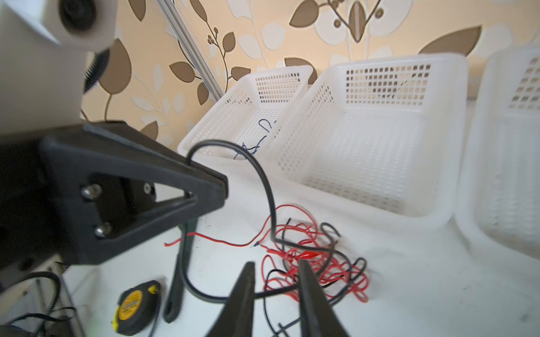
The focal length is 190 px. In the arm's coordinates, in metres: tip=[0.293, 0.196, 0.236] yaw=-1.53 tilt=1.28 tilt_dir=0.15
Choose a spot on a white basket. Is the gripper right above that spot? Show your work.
White basket: at (366, 144)
Spot straight below the gripper: (332, 330)
Offset right in the picture: about 0.137 m
Offset up in the picture: about 0.284 m
Picture right, in the arm's axes = (cos(yaw), sin(yaw)) = (cos(-1.53), sin(-1.53)) = (0.041, -0.999)
Picture up, in the arm's axes = (-sin(yaw), cos(yaw)) = (0.999, 0.041)
Move = offset right * picture right + offset up * picture up = 0.137 * (0.041, -0.999) + 0.284 * (0.999, 0.041) = (0.289, -0.125) m
New position = tip + move = (0.293, 0.196) + (0.289, -0.125) = (0.582, 0.071) m
Length of the move = sqrt(0.289^2 + (-0.125)^2) = 0.315 m
Lined up (within 0.02 m)? 0.315 >= 0.02, so no
